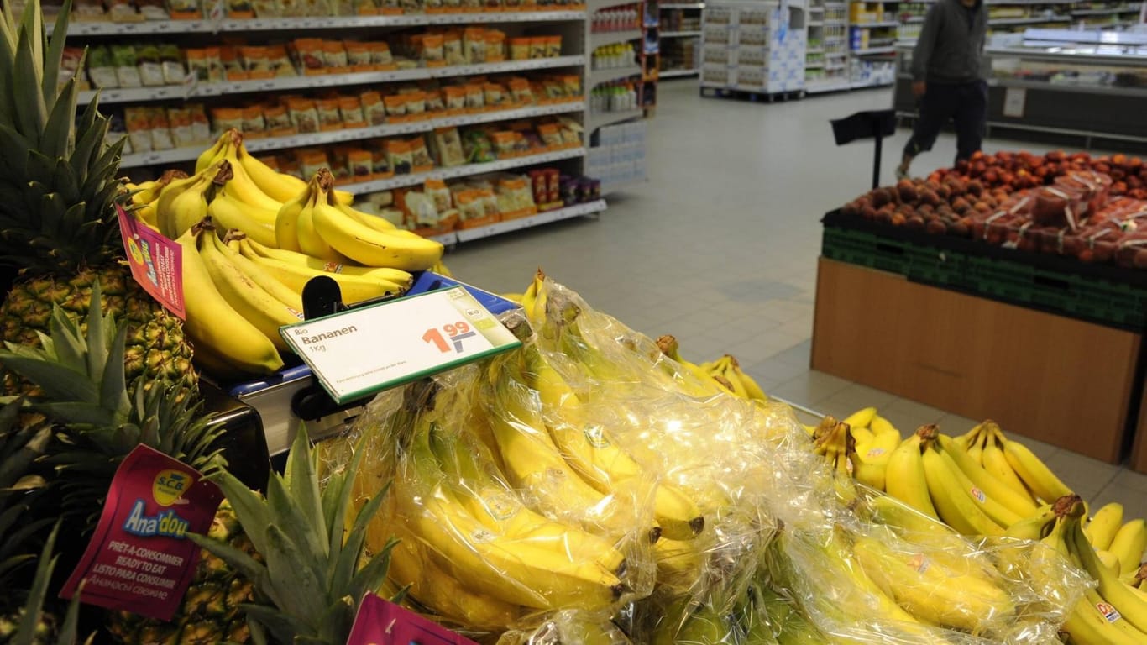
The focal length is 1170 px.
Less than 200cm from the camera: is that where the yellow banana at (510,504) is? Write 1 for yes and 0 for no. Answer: 1
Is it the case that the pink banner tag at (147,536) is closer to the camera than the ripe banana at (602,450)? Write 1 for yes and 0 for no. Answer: 1
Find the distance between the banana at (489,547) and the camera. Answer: 82.3cm
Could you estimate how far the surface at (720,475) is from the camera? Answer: 90.7cm
